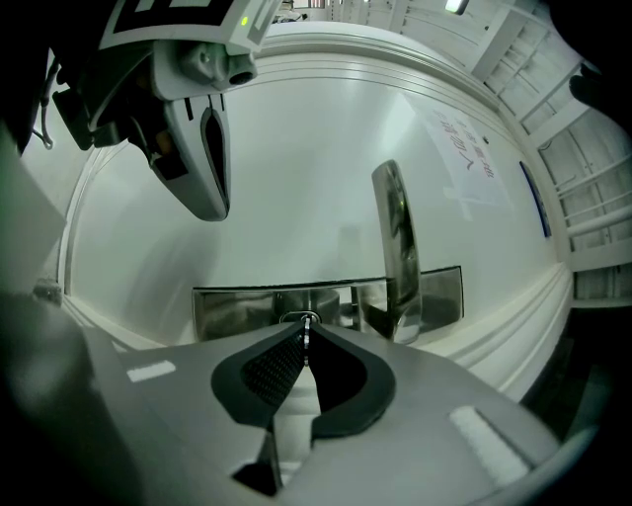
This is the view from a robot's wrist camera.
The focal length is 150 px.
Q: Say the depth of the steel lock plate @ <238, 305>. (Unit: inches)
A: 5.2 inches
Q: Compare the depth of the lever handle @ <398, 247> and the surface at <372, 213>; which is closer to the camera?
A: The lever handle @ <398, 247>
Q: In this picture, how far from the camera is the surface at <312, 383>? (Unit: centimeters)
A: 10.7 centimeters
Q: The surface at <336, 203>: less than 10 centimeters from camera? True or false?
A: False
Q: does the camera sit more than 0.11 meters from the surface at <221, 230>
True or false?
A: True
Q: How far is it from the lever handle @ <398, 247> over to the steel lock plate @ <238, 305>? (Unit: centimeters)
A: 14.8 centimeters
